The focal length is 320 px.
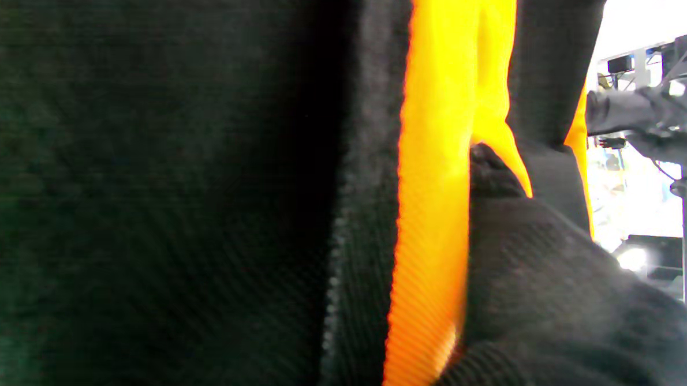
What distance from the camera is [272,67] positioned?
7.2 centimetres

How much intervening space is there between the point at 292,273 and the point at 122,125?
0.164 feet

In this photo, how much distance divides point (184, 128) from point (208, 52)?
0.018m

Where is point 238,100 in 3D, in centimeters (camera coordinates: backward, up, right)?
(-7.2, 2.1, -2.4)

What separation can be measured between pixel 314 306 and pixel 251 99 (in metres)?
0.051

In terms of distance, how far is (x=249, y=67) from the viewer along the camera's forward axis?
0.072m

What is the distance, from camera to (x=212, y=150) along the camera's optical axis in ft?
0.236

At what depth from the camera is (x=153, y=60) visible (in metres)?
0.068

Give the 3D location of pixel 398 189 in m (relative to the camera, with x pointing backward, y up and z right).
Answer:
(-0.074, 0.001, 0.013)

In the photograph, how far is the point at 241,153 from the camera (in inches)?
2.88

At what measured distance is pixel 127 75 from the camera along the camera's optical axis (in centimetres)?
6.8

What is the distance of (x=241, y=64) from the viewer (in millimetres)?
71

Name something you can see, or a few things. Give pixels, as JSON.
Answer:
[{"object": "orange panel", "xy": [444, 180]}]

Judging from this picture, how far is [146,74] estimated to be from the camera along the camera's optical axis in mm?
69
